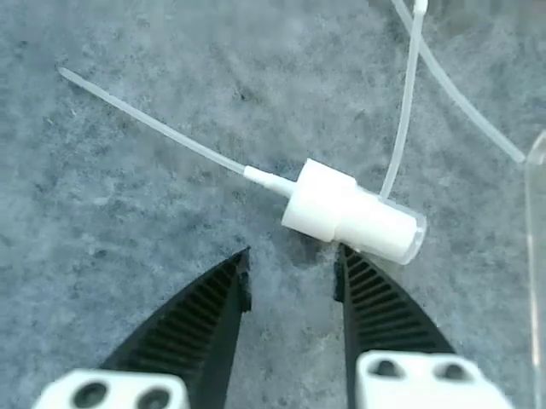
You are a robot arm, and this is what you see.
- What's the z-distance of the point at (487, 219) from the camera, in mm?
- 132mm.
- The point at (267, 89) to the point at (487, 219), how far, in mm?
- 89mm.
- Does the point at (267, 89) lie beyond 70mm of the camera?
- Yes.
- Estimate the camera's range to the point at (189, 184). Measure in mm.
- 139mm.
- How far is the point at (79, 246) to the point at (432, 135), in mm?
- 132mm.
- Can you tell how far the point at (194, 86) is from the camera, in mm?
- 141mm.
